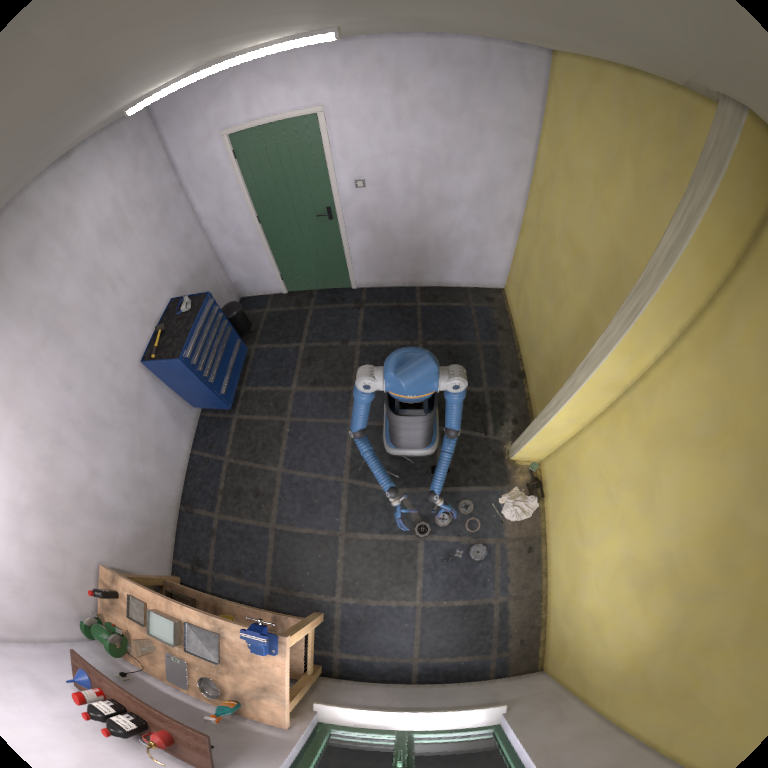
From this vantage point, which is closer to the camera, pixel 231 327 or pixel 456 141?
pixel 456 141

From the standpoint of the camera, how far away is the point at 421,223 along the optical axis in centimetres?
266.6

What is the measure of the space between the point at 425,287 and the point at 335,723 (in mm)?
3939

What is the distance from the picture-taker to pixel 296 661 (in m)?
1.51

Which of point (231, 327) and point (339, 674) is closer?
point (339, 674)

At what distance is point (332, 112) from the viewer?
5.673 ft

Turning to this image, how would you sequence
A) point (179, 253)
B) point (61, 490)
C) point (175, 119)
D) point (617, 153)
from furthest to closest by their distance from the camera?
point (179, 253), point (175, 119), point (61, 490), point (617, 153)

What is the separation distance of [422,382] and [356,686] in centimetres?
222.5

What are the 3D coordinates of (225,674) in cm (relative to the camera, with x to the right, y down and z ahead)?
(-85.0, 155.7, 100.8)

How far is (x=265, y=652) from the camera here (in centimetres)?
105.7

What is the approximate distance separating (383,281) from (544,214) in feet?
6.12

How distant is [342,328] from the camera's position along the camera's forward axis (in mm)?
3169

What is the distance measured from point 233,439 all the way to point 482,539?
2304 millimetres

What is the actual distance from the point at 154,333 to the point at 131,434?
0.85 metres

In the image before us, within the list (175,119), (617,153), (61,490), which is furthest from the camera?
(175,119)

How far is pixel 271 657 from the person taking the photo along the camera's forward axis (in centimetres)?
108.4

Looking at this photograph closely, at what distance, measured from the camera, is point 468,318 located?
3121 millimetres

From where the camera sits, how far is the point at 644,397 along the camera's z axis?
1.10 m

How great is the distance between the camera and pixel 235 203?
2.42 m

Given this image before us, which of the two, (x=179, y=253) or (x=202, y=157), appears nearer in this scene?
(x=202, y=157)

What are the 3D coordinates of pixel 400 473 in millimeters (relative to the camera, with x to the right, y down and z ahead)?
(130, 707, 2411)

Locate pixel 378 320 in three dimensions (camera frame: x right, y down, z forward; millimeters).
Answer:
(-57, -653, 3185)

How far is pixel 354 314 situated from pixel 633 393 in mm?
2681
